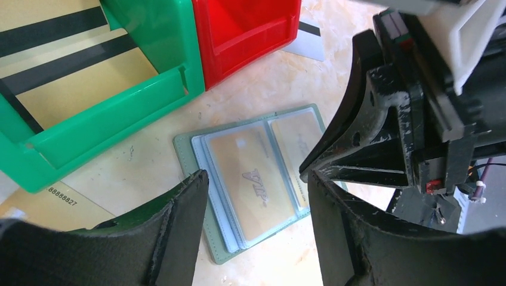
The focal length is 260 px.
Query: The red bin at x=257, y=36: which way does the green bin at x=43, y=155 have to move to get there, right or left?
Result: right
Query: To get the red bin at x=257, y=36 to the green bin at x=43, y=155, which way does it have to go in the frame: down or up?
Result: down
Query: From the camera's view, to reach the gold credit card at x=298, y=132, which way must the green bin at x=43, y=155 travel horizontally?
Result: right
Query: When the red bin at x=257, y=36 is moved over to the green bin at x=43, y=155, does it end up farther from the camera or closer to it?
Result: closer
